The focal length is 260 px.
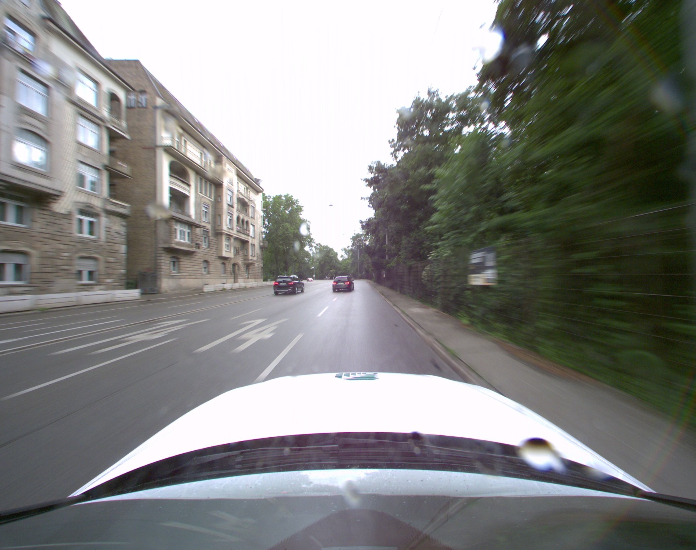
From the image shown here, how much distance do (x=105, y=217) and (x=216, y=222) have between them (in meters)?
15.6

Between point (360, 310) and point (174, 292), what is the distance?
25.4 meters

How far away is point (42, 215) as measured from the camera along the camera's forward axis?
16216mm

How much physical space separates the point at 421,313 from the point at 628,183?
6118 mm

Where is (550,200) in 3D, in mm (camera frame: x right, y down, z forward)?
(3918, -1435, 5176)

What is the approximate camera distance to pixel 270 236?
64.4 meters

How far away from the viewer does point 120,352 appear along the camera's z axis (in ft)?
17.7

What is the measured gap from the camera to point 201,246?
3263 centimetres

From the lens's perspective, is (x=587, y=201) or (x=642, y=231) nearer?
(x=642, y=231)

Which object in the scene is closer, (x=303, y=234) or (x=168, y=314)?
(x=168, y=314)

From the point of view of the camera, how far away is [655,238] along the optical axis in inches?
116

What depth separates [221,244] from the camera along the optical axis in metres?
36.0

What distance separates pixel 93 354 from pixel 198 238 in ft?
100

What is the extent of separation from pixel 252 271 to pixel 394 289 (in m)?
33.7

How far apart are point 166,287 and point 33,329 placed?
2001 cm

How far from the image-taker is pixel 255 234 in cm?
4684

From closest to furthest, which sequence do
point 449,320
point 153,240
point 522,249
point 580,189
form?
point 580,189 < point 522,249 < point 449,320 < point 153,240

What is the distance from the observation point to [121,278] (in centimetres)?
2148

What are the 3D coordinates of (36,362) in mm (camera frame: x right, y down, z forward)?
(-5921, 1642, 4872)

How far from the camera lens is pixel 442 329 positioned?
252 inches

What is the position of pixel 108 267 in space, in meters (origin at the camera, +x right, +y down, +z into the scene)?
(-19.24, -0.43, 20.48)

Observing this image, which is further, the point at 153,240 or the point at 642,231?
the point at 153,240

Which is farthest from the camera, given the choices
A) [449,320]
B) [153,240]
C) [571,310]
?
[153,240]
